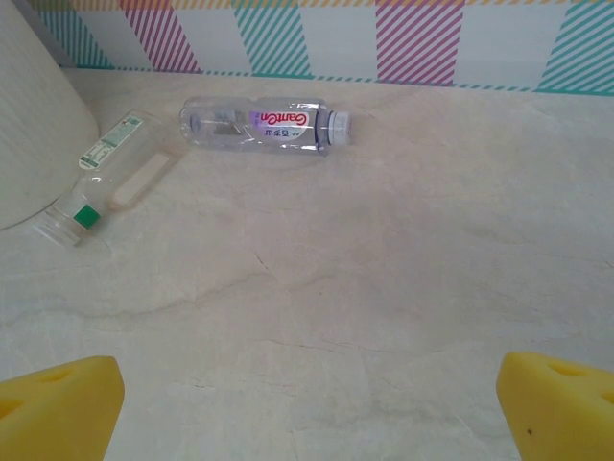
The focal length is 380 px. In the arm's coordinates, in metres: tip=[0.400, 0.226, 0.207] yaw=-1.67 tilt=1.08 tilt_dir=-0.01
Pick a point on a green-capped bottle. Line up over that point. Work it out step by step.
Green-capped bottle: pixel (110, 178)
Spot straight below the gripper: (357, 450)
Error right in the image: about -0.226 m
Error up in the image: about 0.239 m
Image right, in the arm's axes = (cos(yaw), sin(yaw)) = (cos(-1.67), sin(-1.67)) = (-0.099, -0.995)
Image up, in the arm's axes = (-sin(yaw), cos(yaw)) = (0.995, -0.099)
Move = error right * image right + error up * image up = -0.226 * (-0.099, -0.995) + 0.239 * (0.995, -0.099) = (0.260, 0.201) m
Target = tip + move = (0.400, 0.226) + (0.260, 0.201) = (0.660, 0.427) m
Distance to move = sqrt(0.260^2 + 0.201^2) = 0.329 m
Already lined up (within 0.02 m)? 0.329 >= 0.02, so no
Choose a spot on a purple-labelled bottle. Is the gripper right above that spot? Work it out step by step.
Purple-labelled bottle: pixel (264, 125)
Spot straight below the gripper: (357, 450)
Error right in the image: about -0.064 m
Error up in the image: about 0.272 m
Image right, in the arm's axes = (cos(yaw), sin(yaw)) = (cos(-1.67), sin(-1.67)) = (-0.099, -0.995)
Image up, in the arm's axes = (-sin(yaw), cos(yaw)) = (0.995, -0.099)
Move = error right * image right + error up * image up = -0.064 * (-0.099, -0.995) + 0.272 * (0.995, -0.099) = (0.277, 0.037) m
Target = tip + move = (0.400, 0.226) + (0.277, 0.037) = (0.677, 0.263) m
Distance to move = sqrt(0.277^2 + 0.037^2) = 0.279 m
Lined up (within 0.02 m)? 0.279 >= 0.02, so no
